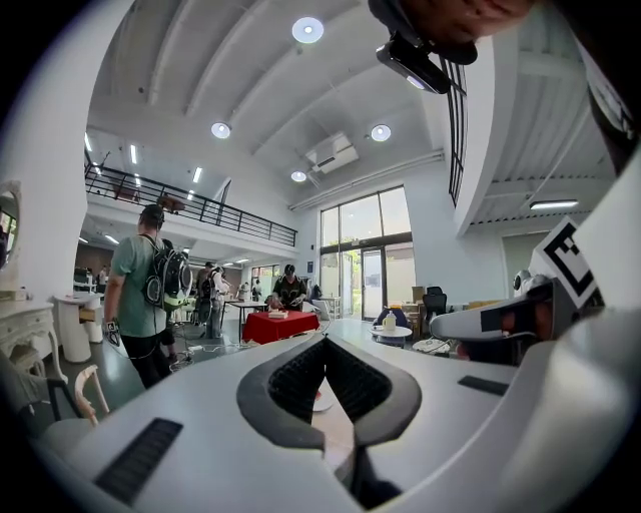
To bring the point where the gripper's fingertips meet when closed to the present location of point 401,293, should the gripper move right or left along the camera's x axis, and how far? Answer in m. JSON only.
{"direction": "right", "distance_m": 2.289}

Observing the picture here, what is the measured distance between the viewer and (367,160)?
4664mm

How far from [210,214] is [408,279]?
21.306 ft

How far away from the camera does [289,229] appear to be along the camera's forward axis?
250.28 inches

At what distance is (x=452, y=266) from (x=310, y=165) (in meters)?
5.790

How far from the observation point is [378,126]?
2.915m

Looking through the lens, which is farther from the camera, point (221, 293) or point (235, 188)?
point (235, 188)

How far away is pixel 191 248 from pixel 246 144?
4.334 m

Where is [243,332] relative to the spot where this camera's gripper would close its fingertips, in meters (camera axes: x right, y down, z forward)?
(-1.093, 0.956, 1.752)

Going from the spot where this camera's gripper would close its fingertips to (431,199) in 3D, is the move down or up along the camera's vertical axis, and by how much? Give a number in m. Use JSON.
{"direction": "up", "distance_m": 1.753}

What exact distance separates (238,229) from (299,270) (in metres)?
2.755

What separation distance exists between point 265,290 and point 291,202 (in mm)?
4156

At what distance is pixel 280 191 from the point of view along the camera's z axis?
6.091 meters

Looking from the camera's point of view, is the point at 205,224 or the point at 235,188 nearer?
the point at 205,224

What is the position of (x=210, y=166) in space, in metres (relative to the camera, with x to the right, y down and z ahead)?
(-3.751, -3.152, 3.977)

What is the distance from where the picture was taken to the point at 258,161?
16.917 ft

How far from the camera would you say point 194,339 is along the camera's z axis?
219.1 centimetres

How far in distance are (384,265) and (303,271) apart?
3014 mm

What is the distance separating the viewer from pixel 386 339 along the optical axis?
1.790 m

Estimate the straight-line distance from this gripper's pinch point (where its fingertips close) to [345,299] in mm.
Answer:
5221

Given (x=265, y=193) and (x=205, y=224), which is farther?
(x=265, y=193)

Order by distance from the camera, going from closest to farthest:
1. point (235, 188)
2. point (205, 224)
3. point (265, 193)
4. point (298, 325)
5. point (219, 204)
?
point (298, 325)
point (205, 224)
point (219, 204)
point (235, 188)
point (265, 193)

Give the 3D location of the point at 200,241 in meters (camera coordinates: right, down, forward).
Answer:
(-4.061, -0.601, 4.290)

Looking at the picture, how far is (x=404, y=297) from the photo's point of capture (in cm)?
398.5

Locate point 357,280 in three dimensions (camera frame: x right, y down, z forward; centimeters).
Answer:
(118.9, 68.5, 501.5)

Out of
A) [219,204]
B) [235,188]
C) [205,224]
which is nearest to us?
[205,224]

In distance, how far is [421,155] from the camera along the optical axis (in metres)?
3.402
